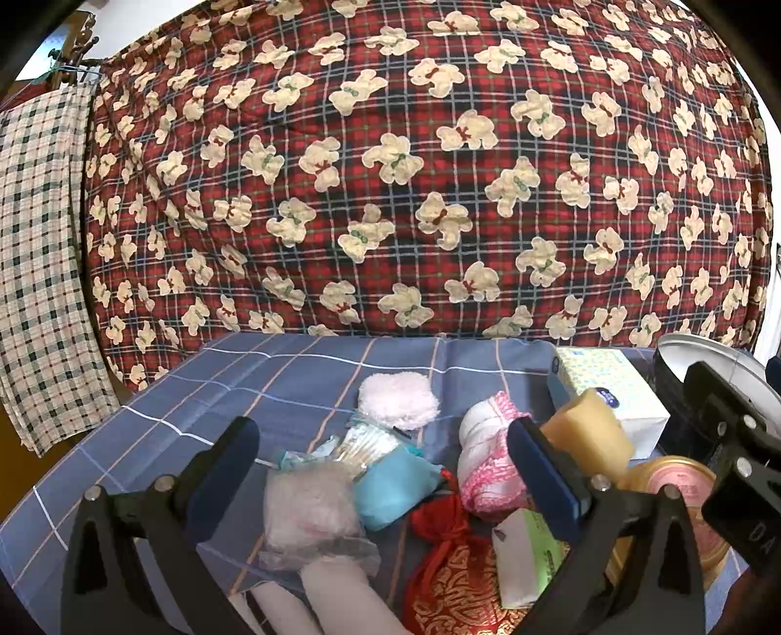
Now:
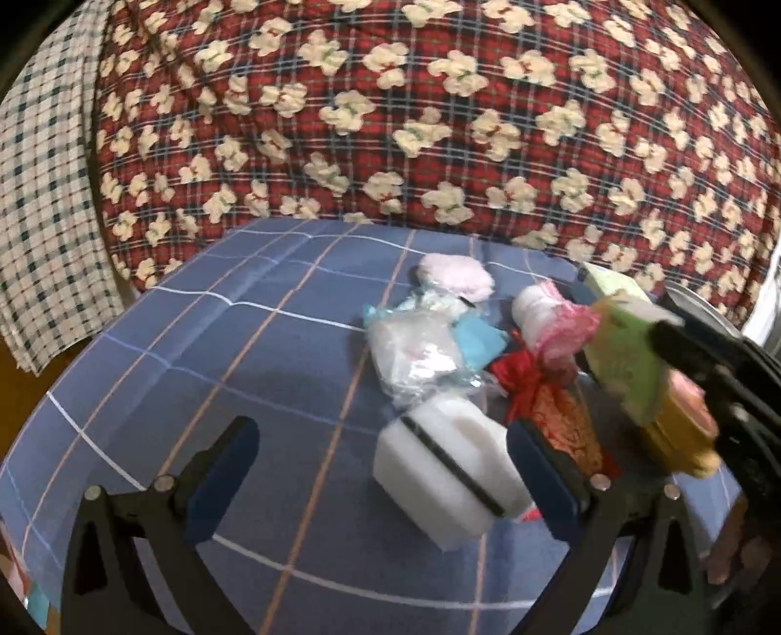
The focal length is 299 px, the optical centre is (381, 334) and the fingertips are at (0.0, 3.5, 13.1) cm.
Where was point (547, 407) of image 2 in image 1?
[452, 576]
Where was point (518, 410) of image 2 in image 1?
[421, 574]
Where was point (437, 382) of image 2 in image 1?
[320, 550]
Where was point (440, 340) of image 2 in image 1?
[330, 501]
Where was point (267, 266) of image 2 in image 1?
[219, 394]
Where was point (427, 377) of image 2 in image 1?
[307, 546]
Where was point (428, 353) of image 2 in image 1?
[311, 518]
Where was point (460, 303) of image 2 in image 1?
[389, 438]
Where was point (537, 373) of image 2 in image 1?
[461, 525]
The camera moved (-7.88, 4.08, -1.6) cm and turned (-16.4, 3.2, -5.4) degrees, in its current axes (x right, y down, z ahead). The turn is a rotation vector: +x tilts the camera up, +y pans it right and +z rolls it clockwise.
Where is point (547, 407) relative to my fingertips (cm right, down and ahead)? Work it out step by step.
Same point in image 1: (452, 576)
Lens distortion: too large to triangulate
Depth ≈ 15.1 cm
Right of the camera ≈ 9.6 cm
Down from the camera ≈ 4.2 cm
Offset = (right, down, depth) - fingertips = (9.6, 4.2, 15.1) - (0.0, 3.5, 13.1) = (9.6, 0.7, 2.0) cm
Would closing now pinch that exact spot? no
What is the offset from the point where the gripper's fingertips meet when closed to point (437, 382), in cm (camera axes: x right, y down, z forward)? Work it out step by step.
Same point in image 1: (320, 550)
Lens distortion: too large to triangulate
Depth ≈ 16.3 cm
Right of the camera = (x - centre x) · depth / focal length = (437 - 381) · 16.3 / 299 = 3.1 cm
Down from the camera = (y - centre y) · depth / focal length = (382 - 334) · 16.3 / 299 = 2.6 cm
Offset = (right, down, depth) - fingertips = (3.1, 2.6, 16.3) - (0.0, 3.5, 13.1) = (3.1, -0.9, 3.2) cm
Would closing now pinch that exact spot? no
